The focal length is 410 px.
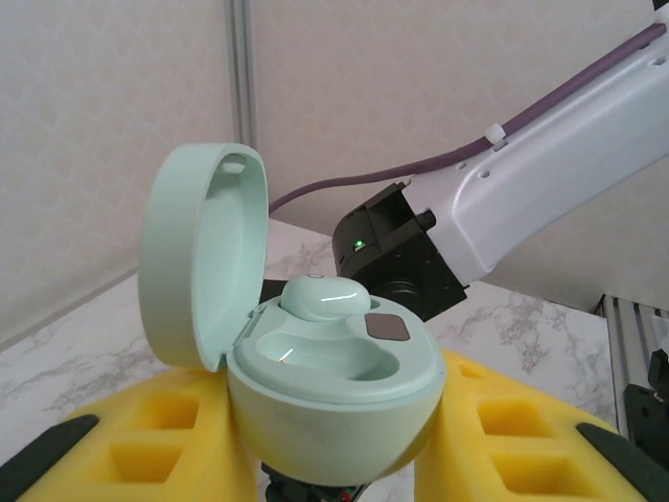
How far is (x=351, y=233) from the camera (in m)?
0.256

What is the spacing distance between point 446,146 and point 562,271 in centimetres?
29.4

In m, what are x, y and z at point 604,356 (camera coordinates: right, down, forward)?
(0.377, 0.147, 0.559)

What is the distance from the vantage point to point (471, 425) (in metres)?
0.065

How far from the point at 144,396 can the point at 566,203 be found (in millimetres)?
223

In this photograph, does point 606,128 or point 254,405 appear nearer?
point 254,405

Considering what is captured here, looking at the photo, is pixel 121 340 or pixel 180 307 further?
pixel 121 340

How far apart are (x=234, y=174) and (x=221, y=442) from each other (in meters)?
0.058

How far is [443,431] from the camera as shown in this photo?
0.068 m

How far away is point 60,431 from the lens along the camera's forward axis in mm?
61

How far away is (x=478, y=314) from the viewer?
0.625 metres

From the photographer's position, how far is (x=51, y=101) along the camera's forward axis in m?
0.517

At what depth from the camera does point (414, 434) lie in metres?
0.071

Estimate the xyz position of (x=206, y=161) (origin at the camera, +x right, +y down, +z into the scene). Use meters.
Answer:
(-0.022, -0.015, 0.070)

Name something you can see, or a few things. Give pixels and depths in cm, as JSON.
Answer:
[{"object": "open charging case", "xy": [335, 388], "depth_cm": 6.6}, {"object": "seated earbud", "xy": [325, 298], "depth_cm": 9.6}]

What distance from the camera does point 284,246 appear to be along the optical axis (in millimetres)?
771

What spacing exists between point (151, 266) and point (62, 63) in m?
0.602

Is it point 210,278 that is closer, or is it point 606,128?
point 210,278
